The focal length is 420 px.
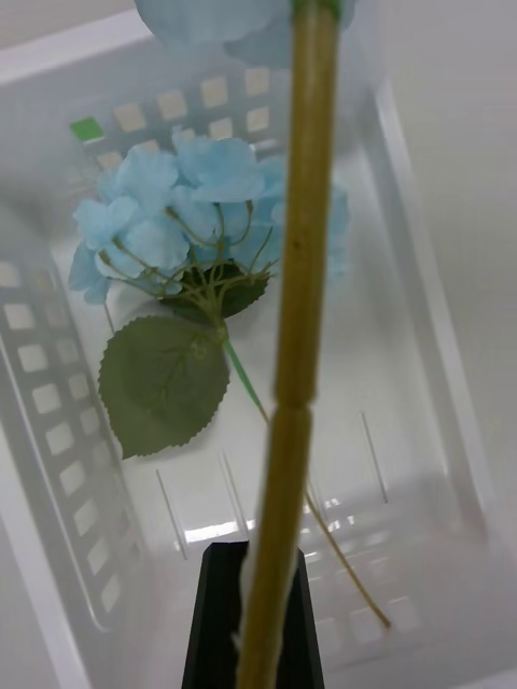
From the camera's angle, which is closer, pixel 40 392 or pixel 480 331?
pixel 40 392

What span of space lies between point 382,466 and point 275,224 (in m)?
0.194

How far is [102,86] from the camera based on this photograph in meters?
0.205

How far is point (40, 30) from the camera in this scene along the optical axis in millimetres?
303

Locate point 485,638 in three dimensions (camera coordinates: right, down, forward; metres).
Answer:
(0.127, 0.163, 0.231)

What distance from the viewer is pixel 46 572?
0.213m

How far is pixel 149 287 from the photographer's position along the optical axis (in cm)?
26.7

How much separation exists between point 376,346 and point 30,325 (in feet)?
0.763

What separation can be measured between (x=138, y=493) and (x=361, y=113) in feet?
1.035

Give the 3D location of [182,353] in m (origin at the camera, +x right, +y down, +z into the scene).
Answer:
(-0.050, 0.006, 0.286)

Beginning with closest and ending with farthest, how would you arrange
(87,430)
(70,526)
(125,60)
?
(125,60) < (70,526) < (87,430)

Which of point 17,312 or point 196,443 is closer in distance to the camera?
point 17,312

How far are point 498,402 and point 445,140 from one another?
0.667 feet

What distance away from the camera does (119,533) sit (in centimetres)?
28.4

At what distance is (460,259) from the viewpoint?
31.8cm

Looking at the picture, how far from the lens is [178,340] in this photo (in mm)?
286

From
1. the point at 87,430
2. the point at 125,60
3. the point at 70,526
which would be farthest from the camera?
the point at 87,430

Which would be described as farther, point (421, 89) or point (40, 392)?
point (421, 89)

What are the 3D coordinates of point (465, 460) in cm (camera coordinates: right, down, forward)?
(14.6, 8.1, 29.2)

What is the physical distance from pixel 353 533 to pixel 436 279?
196 mm

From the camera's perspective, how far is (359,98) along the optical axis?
0.922ft

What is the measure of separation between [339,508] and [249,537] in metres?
0.071

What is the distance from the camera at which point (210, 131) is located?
269mm
